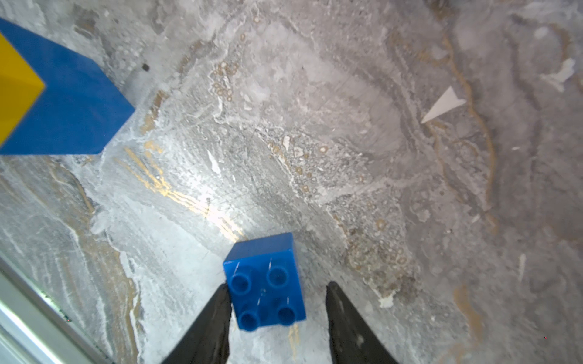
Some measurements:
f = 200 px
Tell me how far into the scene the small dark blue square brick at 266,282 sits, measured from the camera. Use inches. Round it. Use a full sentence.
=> Looking through the camera, the small dark blue square brick at 266,282 is about 3 in away.
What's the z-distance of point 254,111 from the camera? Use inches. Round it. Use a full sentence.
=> The camera sees point 254,111 at a depth of 4 in.
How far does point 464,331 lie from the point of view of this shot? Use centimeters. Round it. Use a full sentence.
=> The distance from the camera to point 464,331 is 11 cm.
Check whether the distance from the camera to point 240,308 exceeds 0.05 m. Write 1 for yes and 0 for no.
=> 1
